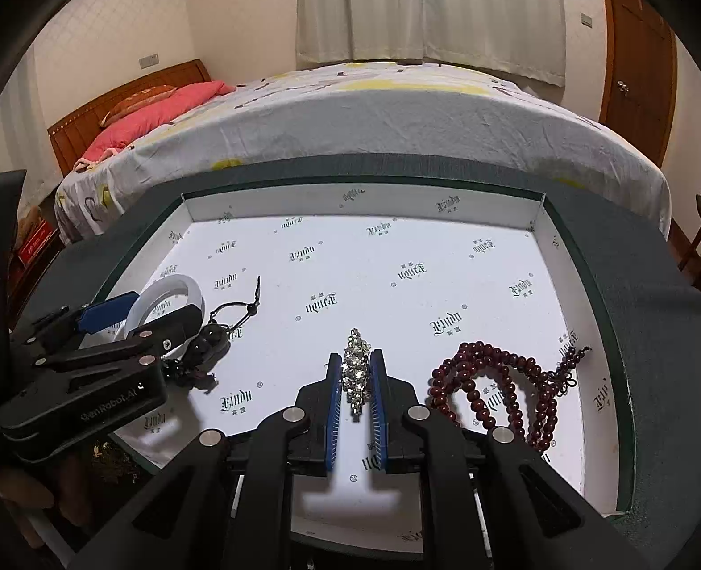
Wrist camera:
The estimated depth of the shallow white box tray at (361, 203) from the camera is 21 centimeters.
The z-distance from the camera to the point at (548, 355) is 12 centimeters.
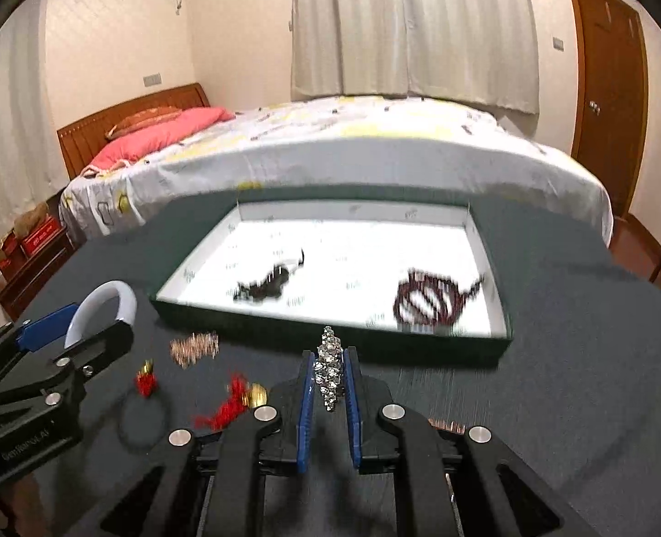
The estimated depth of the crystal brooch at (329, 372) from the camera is 12 centimeters.
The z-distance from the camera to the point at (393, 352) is 20 centimeters.
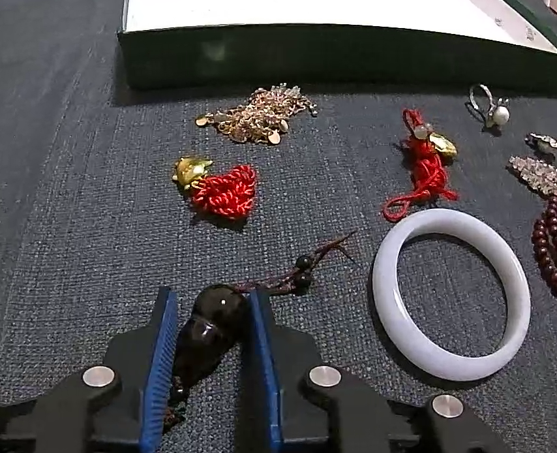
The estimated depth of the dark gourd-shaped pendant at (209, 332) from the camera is 11 centimeters.
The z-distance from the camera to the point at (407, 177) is 18 centimeters.
